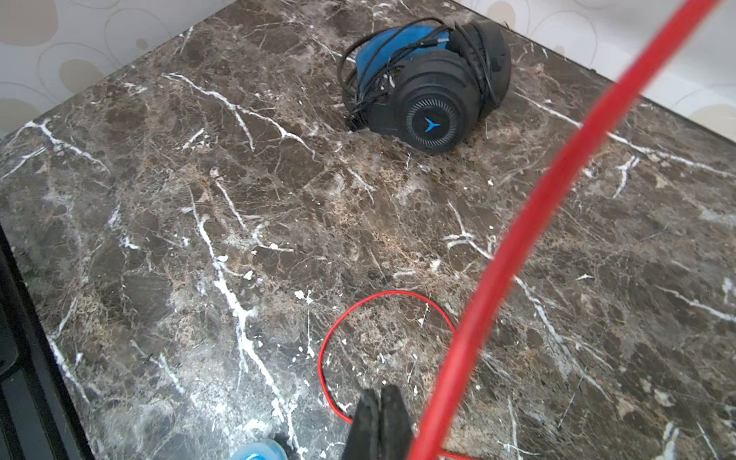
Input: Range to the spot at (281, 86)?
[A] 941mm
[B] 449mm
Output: B
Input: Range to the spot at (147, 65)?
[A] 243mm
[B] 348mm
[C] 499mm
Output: C
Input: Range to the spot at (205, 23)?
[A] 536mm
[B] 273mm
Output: A
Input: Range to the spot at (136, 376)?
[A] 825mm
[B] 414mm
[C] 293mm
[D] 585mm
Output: C
